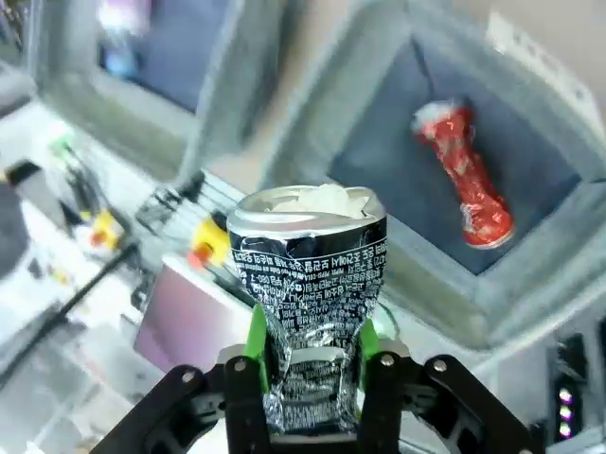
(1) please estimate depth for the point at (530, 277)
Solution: Approx. 29.0 centimeters.
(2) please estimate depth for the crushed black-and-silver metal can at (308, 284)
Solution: Approx. 11.2 centimeters.
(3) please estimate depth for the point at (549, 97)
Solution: Approx. 21.0 centimeters.
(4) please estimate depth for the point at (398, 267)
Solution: Approx. 33.8 centimeters.
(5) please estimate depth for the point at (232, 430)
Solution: Approx. 7.8 centimeters.
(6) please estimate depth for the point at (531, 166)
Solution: Approx. 25.1 centimeters.
